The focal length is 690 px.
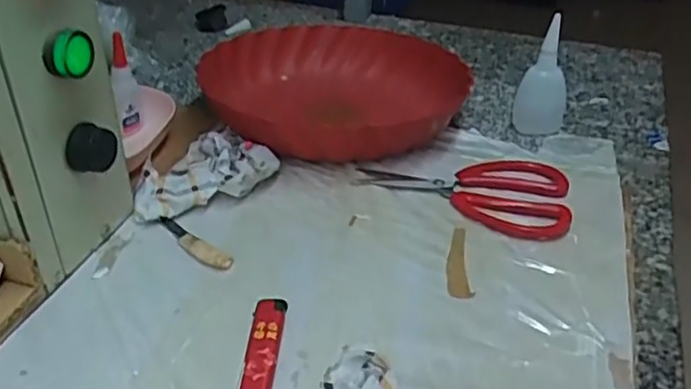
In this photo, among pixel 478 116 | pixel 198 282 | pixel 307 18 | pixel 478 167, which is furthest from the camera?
pixel 307 18

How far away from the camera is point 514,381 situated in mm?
388

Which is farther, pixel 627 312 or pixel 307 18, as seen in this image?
pixel 307 18

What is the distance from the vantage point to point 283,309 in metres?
0.422

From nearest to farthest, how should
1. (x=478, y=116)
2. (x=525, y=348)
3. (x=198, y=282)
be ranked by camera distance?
(x=525, y=348) < (x=198, y=282) < (x=478, y=116)

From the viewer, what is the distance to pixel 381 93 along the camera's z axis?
710 millimetres

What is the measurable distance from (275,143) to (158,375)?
0.231 m

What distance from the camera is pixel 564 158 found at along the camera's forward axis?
0.607 meters

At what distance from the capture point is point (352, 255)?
0.480m

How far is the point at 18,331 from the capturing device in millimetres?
416

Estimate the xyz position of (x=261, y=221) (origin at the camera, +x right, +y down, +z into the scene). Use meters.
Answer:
(-0.063, 0.021, 0.515)

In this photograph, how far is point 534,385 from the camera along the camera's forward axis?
0.386m

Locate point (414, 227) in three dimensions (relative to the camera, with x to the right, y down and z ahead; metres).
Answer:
(0.051, 0.024, 0.504)

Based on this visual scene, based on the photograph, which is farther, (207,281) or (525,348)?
(207,281)

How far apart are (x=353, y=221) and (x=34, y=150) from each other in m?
0.221

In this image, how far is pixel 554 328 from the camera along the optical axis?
42.1cm

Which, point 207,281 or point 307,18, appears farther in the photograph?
point 307,18

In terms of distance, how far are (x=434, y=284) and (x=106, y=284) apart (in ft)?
0.717

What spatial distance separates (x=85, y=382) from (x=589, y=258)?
0.336 metres

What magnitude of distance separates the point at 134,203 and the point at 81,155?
0.088m

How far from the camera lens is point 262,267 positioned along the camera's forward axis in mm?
465

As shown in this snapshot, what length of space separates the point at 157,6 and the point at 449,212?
24.16 inches

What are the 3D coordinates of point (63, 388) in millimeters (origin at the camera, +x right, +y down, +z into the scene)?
(-157, 108, 382)
